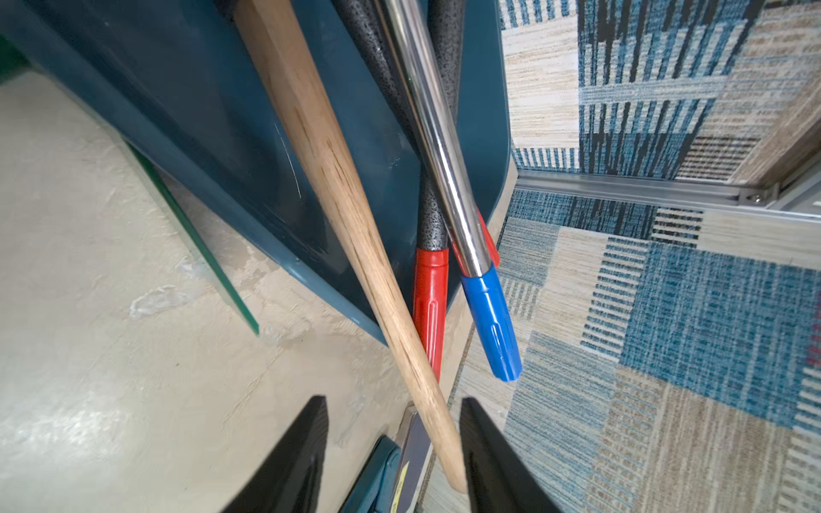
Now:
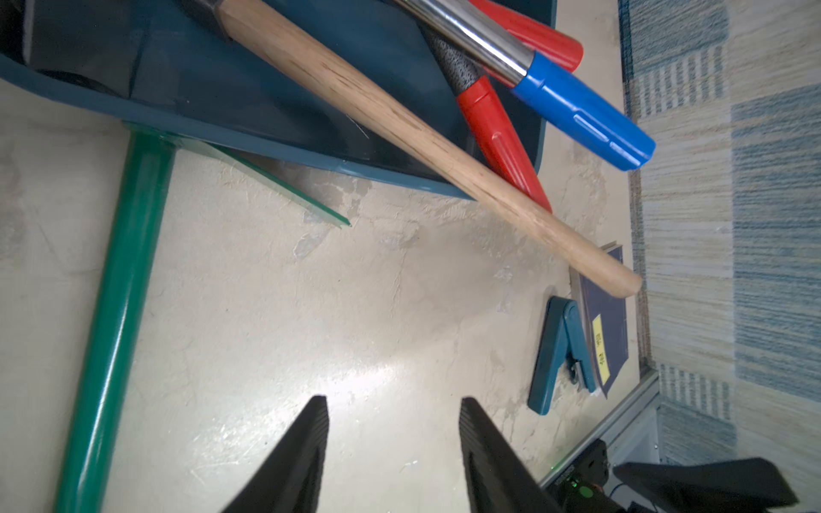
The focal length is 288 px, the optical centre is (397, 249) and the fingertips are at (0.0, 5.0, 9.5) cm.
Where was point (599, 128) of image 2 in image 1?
[502, 344]
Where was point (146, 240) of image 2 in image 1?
out of view
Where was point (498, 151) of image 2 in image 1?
[428, 315]
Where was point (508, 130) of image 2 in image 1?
[443, 303]
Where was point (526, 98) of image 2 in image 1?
[469, 291]
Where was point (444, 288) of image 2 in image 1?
[298, 406]
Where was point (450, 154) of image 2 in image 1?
[396, 303]
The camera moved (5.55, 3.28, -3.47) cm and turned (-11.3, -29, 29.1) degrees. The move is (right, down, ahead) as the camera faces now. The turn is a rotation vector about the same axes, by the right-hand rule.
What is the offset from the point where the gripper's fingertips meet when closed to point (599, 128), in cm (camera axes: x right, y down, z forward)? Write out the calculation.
Match in image 1: (502, 344)
Lens distortion: small
Corrected for the turn = (502, 344) rotated by (11.3, 29, -29.1) degrees = (753, 178)
Disparity in x = 753 − 599 = 154 px
Pixels from centre = 753 − 397 = 356 px
Depth = (focal length × move right − pixels from centre × move ahead) ÷ disparity = (288 × 5.55 − 356 × (-3.47)) ÷ 154 = (1598.4 − (-1235.32)) ÷ 154 = 2833.72 ÷ 154 = 18.4 cm
Right of the camera ≈ 13.0 cm
Down from the camera ≈ -7.3 cm
From the fingertips = (right, down, depth) − fingertips = (13.0, -7.3, 18.4) − (0.0, 5.0, 9.5) = (13.0, -12.3, 8.9) cm
Between the fingers? no
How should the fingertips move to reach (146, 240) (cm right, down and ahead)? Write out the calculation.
Match in image 1: out of view, so can't triangulate
Estimated depth ≈ 17.4 cm
Right of the camera = (x − centre x) × depth ÷ focal length = (146 − 397) × 17.4 ÷ 288 = -15.2 cm
Down from the camera = (y − centre y) × depth ÷ focal length = (240 − 249) × 17.4 ÷ 288 = -0.5 cm
From the fingertips = (right, down, depth) − fingertips = (-15.2, -0.5, 17.4) − (0.0, 5.0, 9.5) = (-15.2, -5.5, 7.9) cm
Between the fingers? no
